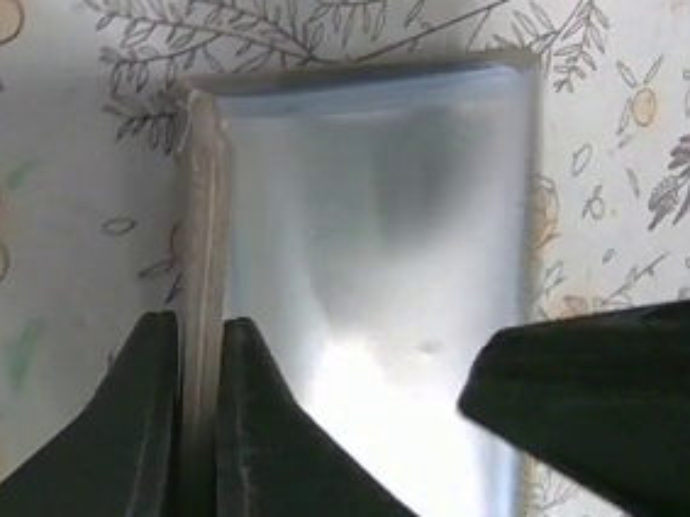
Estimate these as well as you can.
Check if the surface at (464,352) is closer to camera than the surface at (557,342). no
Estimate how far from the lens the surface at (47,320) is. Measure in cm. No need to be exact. Approximately 17 cm.
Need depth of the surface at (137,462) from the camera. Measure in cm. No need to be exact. It's 9 cm away.
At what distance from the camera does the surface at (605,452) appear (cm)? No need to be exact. It's about 15 cm away.
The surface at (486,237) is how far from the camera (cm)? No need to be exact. Roughly 21 cm.
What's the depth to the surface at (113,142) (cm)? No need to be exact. About 17 cm.
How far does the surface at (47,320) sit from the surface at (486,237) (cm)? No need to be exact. Straight line: 9 cm.
